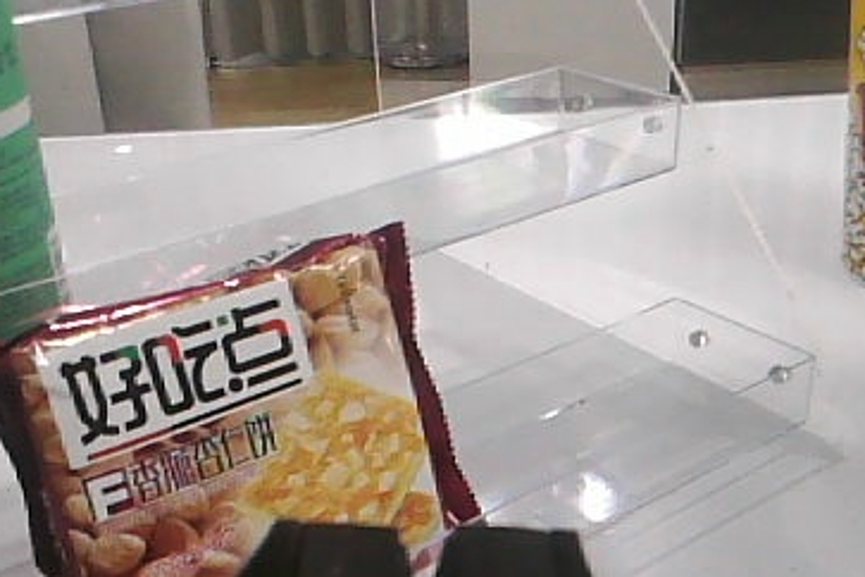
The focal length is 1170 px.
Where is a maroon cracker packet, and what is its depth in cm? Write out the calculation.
Pixel: (177, 420)
Opposite edges: (30, 524), (434, 388)
Span in pixels = sqrt((434 - 30)**2 + (524 - 388)**2) = 426 px
Real span ~ 13.6 cm
Distance from the camera = focal length * real span / span in pixels = 1170 * 13.6 / 426 = 37.4 cm
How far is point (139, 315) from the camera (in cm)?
33.6
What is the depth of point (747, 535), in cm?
43.8
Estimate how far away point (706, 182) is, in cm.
77.2
